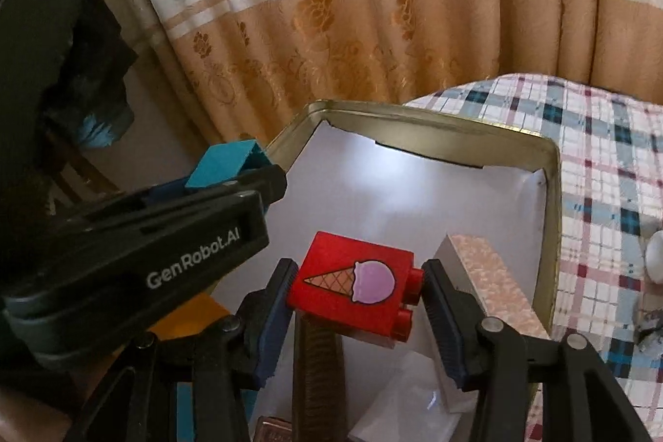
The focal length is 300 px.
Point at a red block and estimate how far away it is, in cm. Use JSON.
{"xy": [355, 286], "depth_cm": 9.7}
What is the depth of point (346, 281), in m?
0.099
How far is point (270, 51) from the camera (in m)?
0.580
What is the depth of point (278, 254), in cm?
20.0
